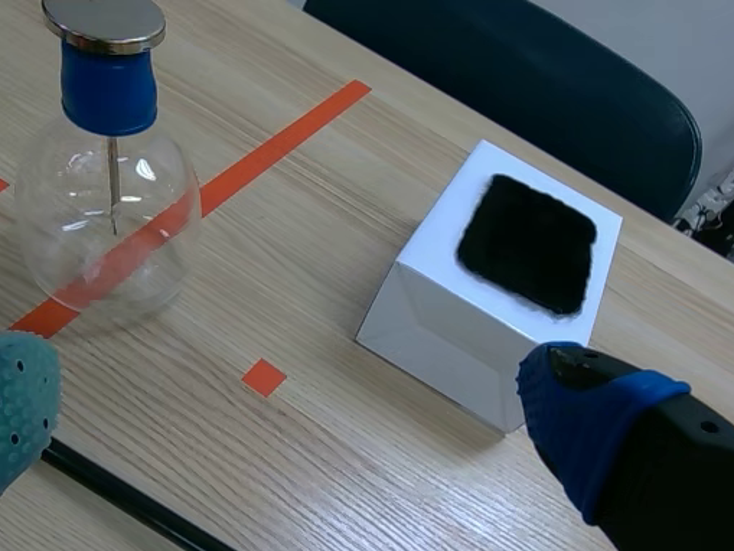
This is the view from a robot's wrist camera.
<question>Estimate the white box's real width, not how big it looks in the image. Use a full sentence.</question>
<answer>Side to side, the width of the white box is about 111 mm.</answer>
